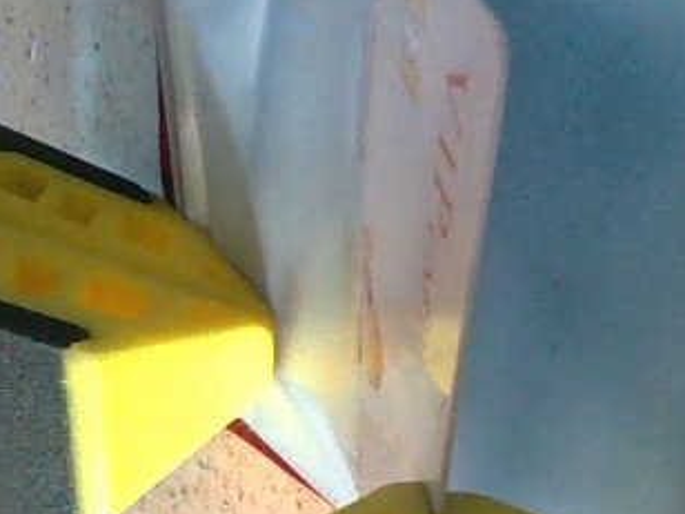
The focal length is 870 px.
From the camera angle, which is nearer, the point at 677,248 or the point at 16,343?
the point at 677,248

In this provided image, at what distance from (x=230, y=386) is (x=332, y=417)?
0.061ft

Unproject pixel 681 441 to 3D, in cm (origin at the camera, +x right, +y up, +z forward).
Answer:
(4.0, -2.2, 10.1)

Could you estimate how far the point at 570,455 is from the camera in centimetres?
11.6

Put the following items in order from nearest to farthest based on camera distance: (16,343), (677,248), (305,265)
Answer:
(677,248), (16,343), (305,265)

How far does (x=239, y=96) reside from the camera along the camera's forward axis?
15.8 cm

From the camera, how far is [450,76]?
0.095m

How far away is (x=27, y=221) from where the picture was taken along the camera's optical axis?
14.7 centimetres

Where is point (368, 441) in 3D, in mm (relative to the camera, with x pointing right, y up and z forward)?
(4, -27, 131)

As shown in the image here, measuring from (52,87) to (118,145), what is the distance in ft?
0.135

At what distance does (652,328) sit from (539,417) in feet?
0.079

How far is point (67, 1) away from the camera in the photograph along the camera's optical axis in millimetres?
222

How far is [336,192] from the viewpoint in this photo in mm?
139

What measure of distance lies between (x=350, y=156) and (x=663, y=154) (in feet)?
0.172

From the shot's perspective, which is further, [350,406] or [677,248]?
[350,406]

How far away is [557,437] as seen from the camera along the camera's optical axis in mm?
117

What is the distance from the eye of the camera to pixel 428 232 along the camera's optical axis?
0.104 m

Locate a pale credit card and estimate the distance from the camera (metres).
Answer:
[428, 161], 0.103 metres
